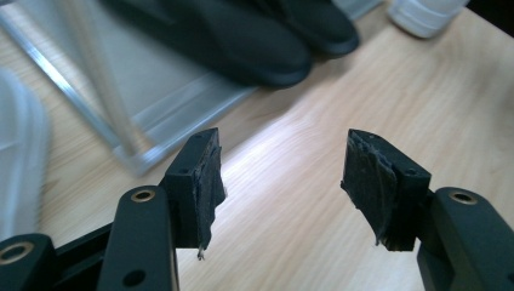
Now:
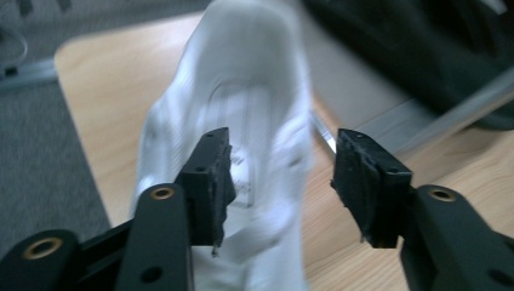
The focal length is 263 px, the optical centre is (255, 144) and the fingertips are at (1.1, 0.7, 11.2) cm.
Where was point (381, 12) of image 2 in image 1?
out of view
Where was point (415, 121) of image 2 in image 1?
[212, 93]
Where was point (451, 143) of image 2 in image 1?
[255, 108]
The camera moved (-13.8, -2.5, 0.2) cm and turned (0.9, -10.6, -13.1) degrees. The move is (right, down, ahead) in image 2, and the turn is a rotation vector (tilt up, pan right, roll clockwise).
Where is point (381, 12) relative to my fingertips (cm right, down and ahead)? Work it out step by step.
In image 1: out of view, so can't triangulate
Depth ~ 26.4 cm
Right of the camera ~ 12.7 cm
Down from the camera ~ -13.4 cm
Offset = (right, down, depth) - fingertips = (12.7, -13.4, 26.4) - (1.1, 0.7, 11.2) = (11.6, -14.1, 15.2) cm
Is that point where the fingertips would close? no
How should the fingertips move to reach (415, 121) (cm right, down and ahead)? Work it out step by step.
In image 1: (212, 93)
Lens distortion: small
Corrected for the turn = (212, 93) rotated by (-0.9, 10.6, 13.1) degrees = (273, 95)
Parallax in x = 273 - 415 = -142 px
Pixels from centre = 273 - 255 = 18 px
Depth = (focal length * move right - pixels from centre * move ahead) / parallax = (263 * (-13.8) - 18 * 0.2) / (-142) = (-3629.4 - 3.6) / (-142) = -3633 / (-142) = 25.6 cm
Right of the camera = (x - centre x) * depth / focal length = (415 - 255) * 25.6 / 263 = 15.6 cm
Down from the camera = (y - centre y) * depth / focal length = (121 - 144) * 25.6 / 263 = -2.2 cm
Offset = (right, down, depth) - fingertips = (15.6, -2.2, 25.6) - (1.1, 0.7, 11.2) = (14.5, -2.9, 14.4) cm
Is that point where the fingertips would close? no
